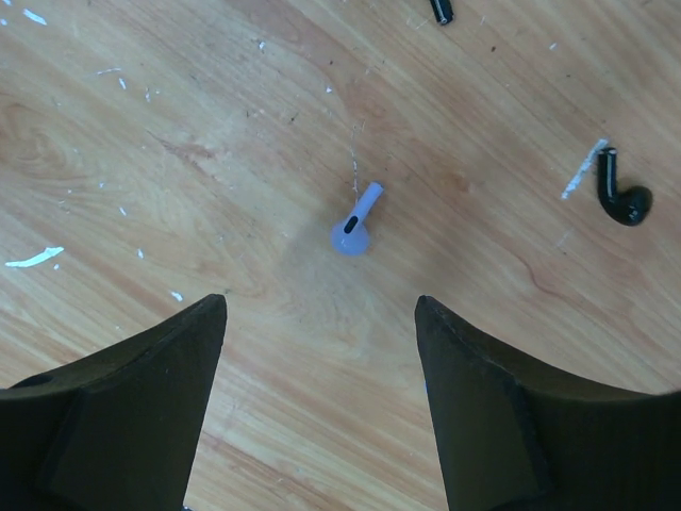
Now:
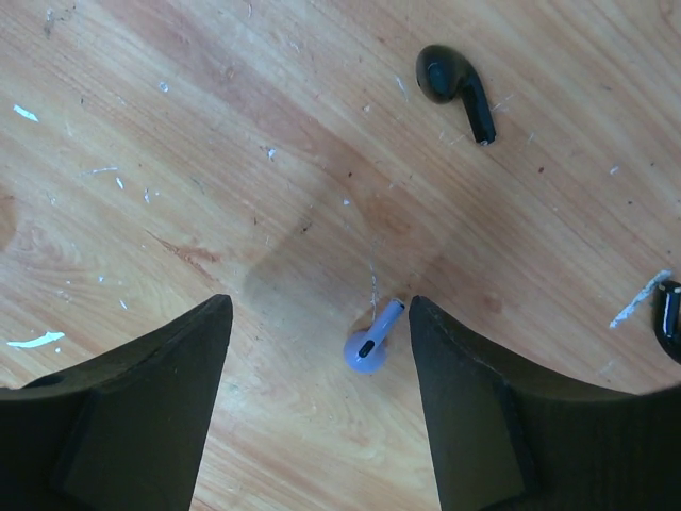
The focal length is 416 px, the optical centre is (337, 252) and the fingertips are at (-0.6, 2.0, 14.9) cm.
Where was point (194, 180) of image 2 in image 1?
[192, 76]
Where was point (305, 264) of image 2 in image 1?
[293, 154]
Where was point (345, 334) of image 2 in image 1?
[330, 224]
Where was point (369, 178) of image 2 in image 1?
[348, 65]
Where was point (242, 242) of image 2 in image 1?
[235, 136]
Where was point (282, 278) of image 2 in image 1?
[272, 170]
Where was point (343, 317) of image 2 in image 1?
[328, 206]
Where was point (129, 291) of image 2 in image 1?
[128, 195]
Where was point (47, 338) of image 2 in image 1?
[46, 254]
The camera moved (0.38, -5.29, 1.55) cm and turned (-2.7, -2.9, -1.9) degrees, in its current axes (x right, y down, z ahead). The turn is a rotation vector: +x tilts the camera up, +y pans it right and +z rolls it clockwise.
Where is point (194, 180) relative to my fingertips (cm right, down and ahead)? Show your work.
In image 1: (192, 76)
Lens distortion: small
Corrected for the turn = (192, 76) rotated by (2.7, 2.9, 1.9) degrees = (219, 51)
Parallax in y = 51 - 180 = -129 px
Pixels from centre = 51 - 252 = -201 px
Depth = (focal length * move down - pixels from centre * move ahead) / parallax = (416 * (-5.29) - (-201) * 1.55) / (-129) = (-2200.64 - (-311.55)) / (-129) = -1889.09 / (-129) = 14.6 cm
Right of the camera = (x - centre x) * depth / focal length = (194 - 337) * 14.6 / 416 = -5.0 cm
Down from the camera = (y - centre y) * depth / focal length = (180 - 252) * 14.6 / 416 = -2.5 cm
From the fingertips = (right, down, depth) - fingertips = (-5.0, -2.5, 14.6) - (-0.6, 2.0, 14.9) = (-4.4, -4.5, -0.3) cm
Would closing now pinch that exact spot? no
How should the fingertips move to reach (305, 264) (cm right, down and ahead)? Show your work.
In image 1: (293, 154)
Lens distortion: small
Corrected for the turn = (293, 154) rotated by (2.7, 2.9, 1.9) degrees = (317, 132)
Parallax in y = 132 - 264 = -132 px
Pixels from centre = 132 - 252 = -120 px
Depth = (focal length * move down - pixels from centre * move ahead) / parallax = (416 * (-5.29) - (-120) * 1.55) / (-132) = (-2200.64 - (-186)) / (-132) = -2014.64 / (-132) = 15.3 cm
Right of the camera = (x - centre x) * depth / focal length = (305 - 337) * 15.3 / 416 = -1.2 cm
Down from the camera = (y - centre y) * depth / focal length = (264 - 252) * 15.3 / 416 = 0.4 cm
From the fingertips = (right, down, depth) - fingertips = (-1.2, 0.4, 15.3) - (-0.6, 2.0, 14.9) = (-0.6, -1.6, 0.4) cm
Would closing now pinch that exact spot? maybe
